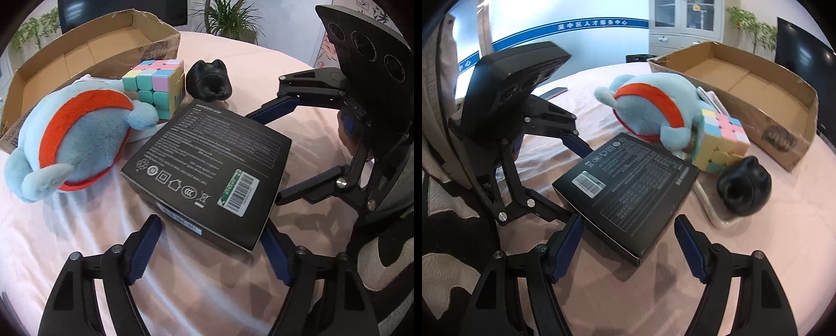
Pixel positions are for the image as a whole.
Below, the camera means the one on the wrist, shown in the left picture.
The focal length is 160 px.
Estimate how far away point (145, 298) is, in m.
0.08
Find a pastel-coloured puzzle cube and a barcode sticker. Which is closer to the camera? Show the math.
Pastel-coloured puzzle cube: at (157, 86), depth ≈ 14.2 cm
Barcode sticker: at (238, 192), depth ≈ 9.5 cm
Depths: 9.5 < 14.2
Closer: barcode sticker
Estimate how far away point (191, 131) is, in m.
0.12
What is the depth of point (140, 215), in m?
0.12
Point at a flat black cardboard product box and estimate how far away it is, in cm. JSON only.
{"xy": [209, 165], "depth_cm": 10.4}
